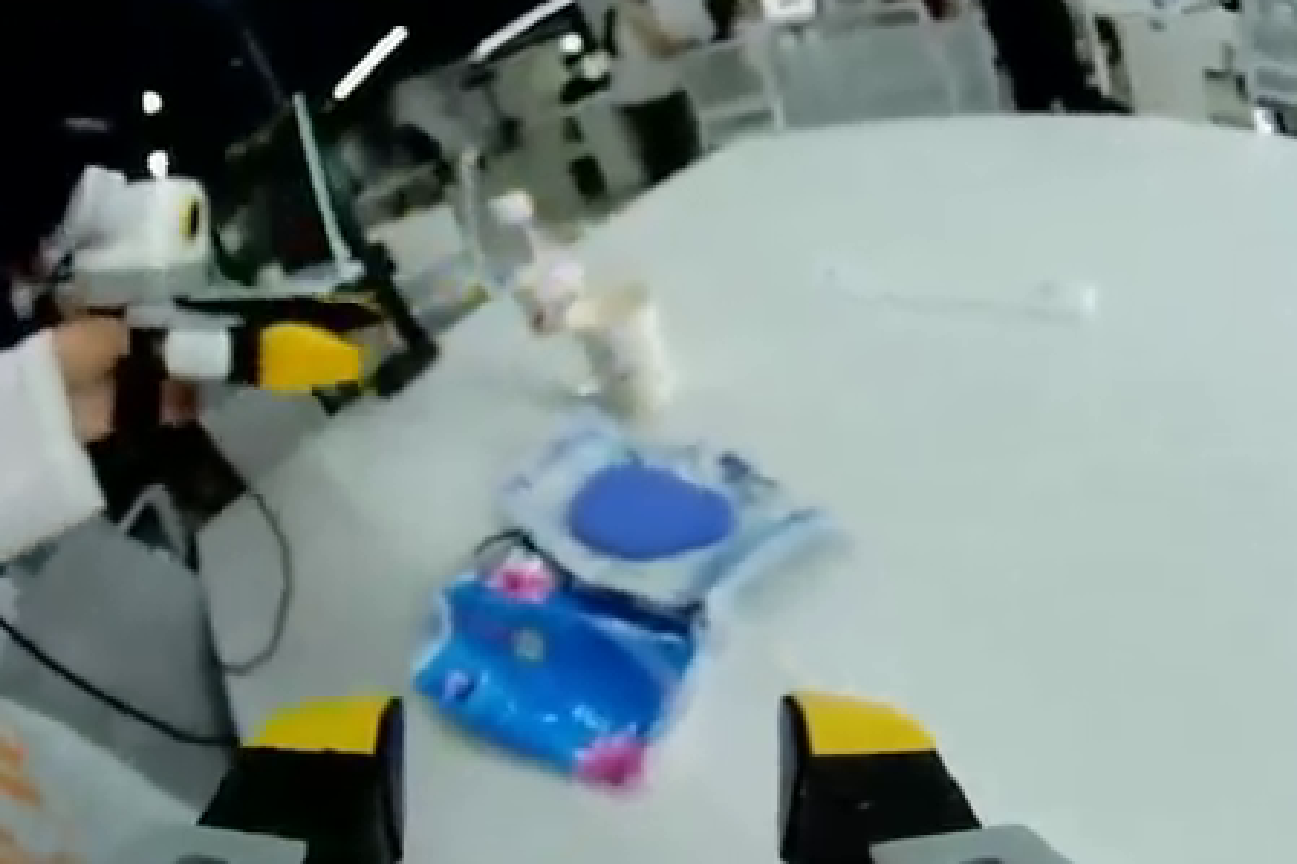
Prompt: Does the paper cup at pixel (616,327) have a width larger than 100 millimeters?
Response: Nope.

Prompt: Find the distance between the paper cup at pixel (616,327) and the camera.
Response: 41.7 centimeters.

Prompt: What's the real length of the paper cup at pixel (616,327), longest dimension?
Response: 10.2 centimeters.

